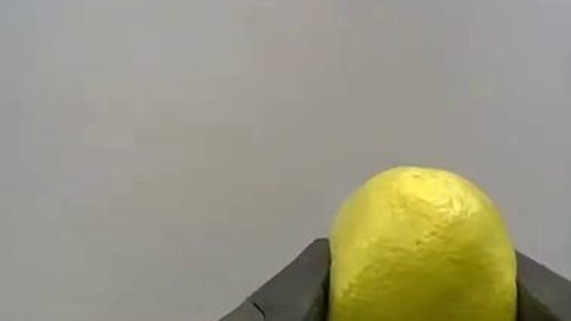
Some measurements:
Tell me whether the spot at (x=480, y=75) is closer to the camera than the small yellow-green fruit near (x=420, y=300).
no
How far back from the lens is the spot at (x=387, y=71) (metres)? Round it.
around 0.22 m
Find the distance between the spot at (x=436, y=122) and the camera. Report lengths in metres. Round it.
around 0.22 m
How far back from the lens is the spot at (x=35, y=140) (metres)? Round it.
around 0.20 m
